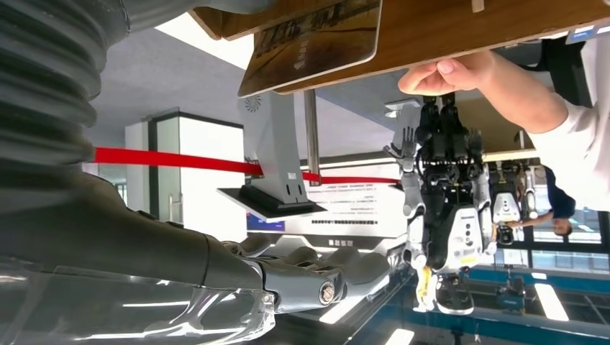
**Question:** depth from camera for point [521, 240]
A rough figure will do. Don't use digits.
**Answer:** Six hundred ninety-seven centimetres.

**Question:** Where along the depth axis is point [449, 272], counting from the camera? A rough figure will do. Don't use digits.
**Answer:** One hundred ninety centimetres.

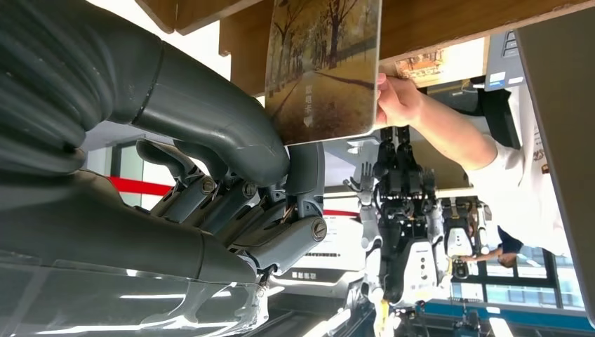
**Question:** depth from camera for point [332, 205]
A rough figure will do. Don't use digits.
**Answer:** Seven hundred fifty centimetres.

